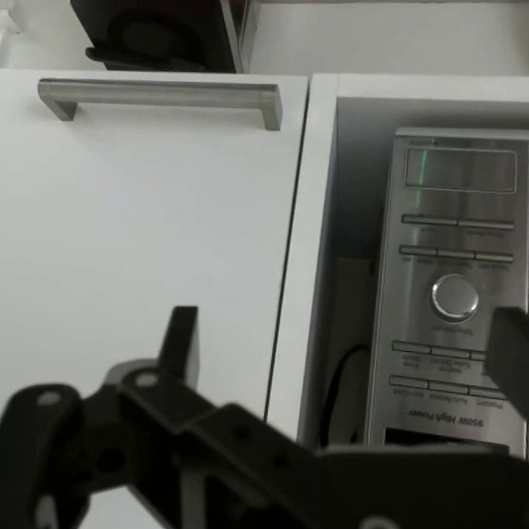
Query: Tell me if the knob would slide into a 0.062 m opening without touching the sides.
(A) No
(B) Yes
Result: B
Query: Give me the range from the camera to the knob.
(A) 0.325 m
(B) 0.156 m
(C) 0.225 m
Result: A
Query: Estimate the distance that separates the knob at (454,297) and the cabinet at (22,235).
(A) 0.563 m
(B) 0.292 m
Result: B
